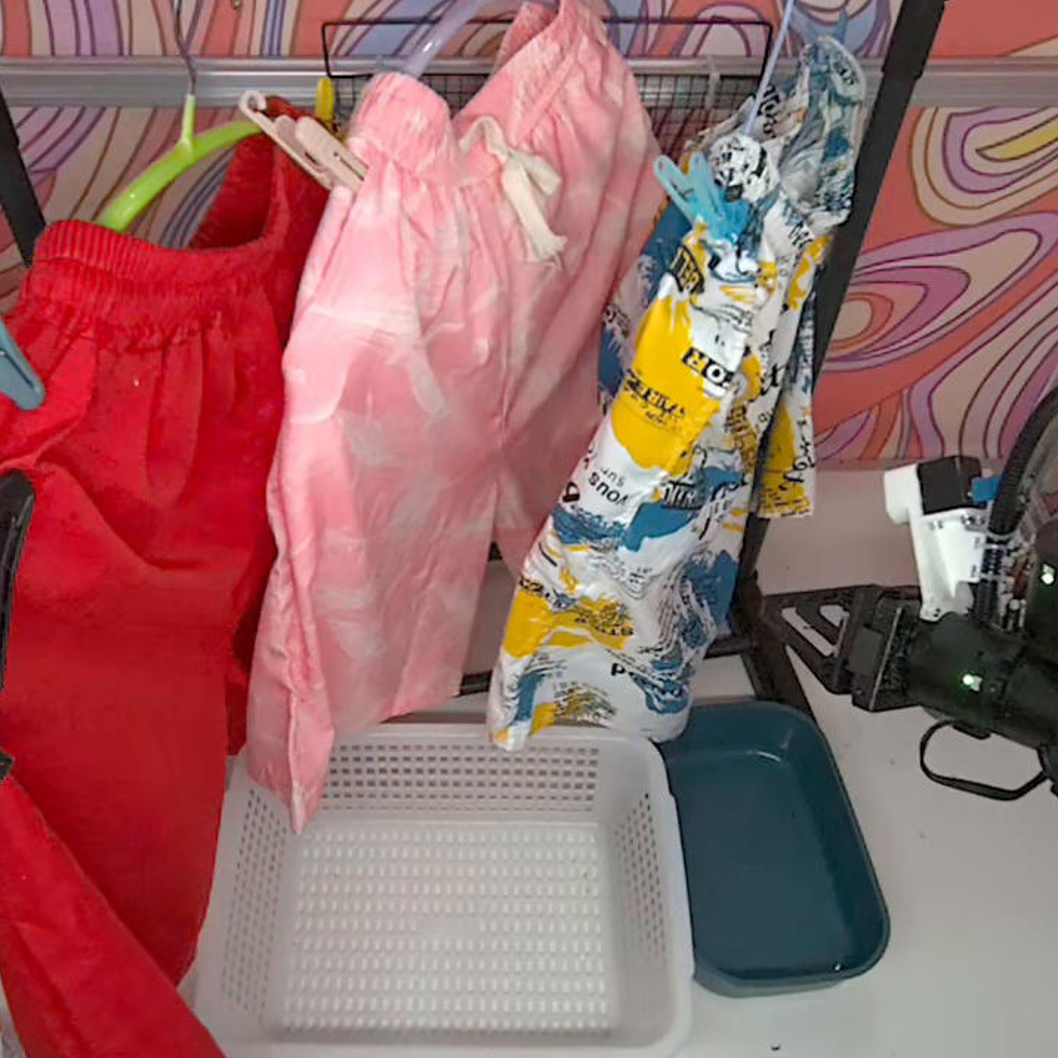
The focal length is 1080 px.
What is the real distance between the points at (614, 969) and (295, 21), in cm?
81.8
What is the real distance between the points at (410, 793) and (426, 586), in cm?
20.7
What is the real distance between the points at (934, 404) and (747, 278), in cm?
69.6
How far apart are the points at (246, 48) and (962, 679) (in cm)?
75.4
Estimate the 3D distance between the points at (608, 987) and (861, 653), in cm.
39.6
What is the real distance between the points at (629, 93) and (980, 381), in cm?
64.1
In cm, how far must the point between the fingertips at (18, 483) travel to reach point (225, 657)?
30.5
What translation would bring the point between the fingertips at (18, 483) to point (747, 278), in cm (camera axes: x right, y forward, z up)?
32.3, 21.2, 13.3
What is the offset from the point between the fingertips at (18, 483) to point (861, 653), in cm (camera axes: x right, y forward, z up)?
38.4, 20.3, -7.7
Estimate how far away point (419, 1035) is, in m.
0.835
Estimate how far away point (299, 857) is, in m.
0.921
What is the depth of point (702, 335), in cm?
57.6
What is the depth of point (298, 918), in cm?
89.6
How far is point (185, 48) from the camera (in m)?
0.914
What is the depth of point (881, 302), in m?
1.116
